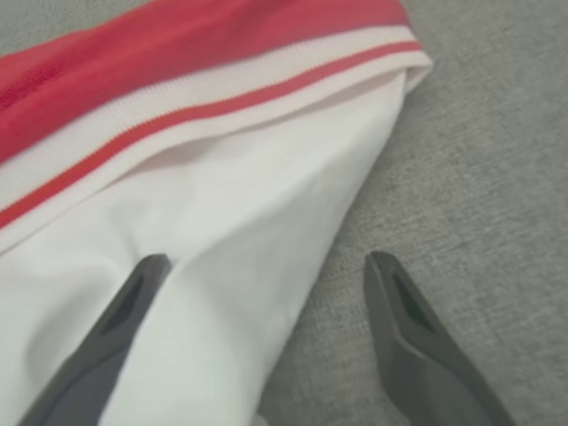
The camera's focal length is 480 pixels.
closer to camera (point x=124, y=416 vs point x=330, y=134):
Point x=124, y=416.
point x=140, y=112 camera distance:
4.1 inches.
distance between point x=83, y=209 and point x=326, y=169:
2.1 inches.
estimated depth of point x=159, y=30:
4.2 inches.
